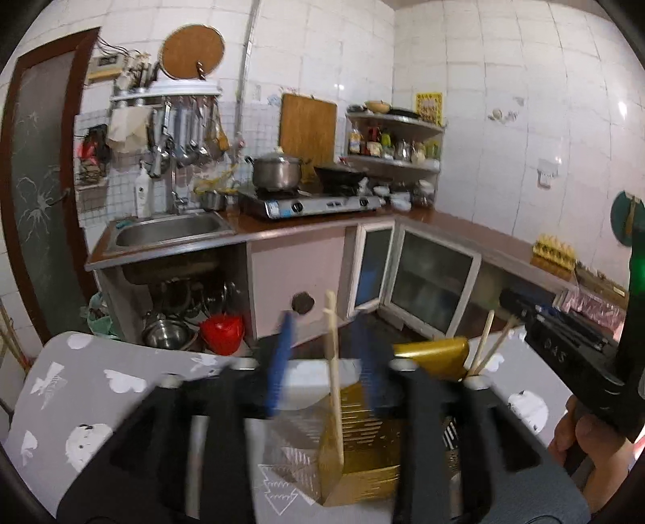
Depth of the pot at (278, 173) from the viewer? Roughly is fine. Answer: 107 cm
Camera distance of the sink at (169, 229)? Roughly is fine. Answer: 88 cm
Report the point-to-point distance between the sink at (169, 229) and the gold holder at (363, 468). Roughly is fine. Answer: 101 cm
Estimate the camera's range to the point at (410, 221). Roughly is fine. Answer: 135 cm
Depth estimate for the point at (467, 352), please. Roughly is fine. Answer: 19 cm
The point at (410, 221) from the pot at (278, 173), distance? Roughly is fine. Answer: 77 cm
